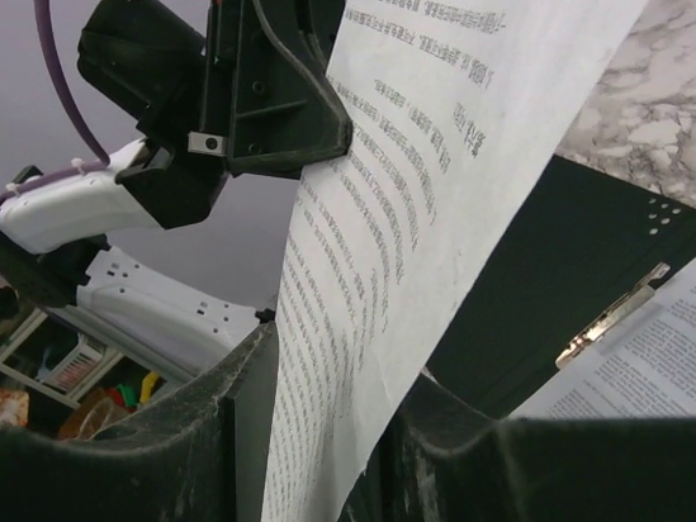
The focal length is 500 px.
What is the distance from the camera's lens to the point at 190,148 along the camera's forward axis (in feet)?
0.79

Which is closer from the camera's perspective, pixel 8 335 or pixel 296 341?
pixel 296 341

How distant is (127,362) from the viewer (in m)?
2.54

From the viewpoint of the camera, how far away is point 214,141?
0.807ft

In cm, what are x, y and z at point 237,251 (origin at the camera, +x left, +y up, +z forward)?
(19.0, 1.6, 85.4)

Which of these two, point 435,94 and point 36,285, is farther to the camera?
point 36,285

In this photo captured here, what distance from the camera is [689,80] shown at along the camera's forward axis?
0.60 metres

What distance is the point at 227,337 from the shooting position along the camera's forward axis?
1.823 feet

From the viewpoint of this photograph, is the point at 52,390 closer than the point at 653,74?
No

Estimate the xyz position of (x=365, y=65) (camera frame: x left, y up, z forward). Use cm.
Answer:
(-0.6, 6.7, 17.1)

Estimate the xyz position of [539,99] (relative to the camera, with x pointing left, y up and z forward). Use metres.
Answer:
(-0.033, 0.028, 0.087)

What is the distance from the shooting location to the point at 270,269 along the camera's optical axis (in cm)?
88.8

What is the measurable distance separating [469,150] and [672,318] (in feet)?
1.37

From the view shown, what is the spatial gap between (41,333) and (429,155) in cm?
281.4

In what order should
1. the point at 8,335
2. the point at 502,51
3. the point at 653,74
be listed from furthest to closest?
1. the point at 8,335
2. the point at 653,74
3. the point at 502,51

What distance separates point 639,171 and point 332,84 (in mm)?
491

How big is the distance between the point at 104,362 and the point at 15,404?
439 millimetres

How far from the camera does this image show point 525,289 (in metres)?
0.56

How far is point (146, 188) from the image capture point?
0.36 meters

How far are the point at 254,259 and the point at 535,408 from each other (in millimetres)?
549

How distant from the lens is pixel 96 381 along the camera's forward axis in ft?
8.13

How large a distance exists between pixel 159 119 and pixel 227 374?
0.27 m

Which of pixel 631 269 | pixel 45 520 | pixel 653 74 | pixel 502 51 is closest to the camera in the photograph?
pixel 45 520
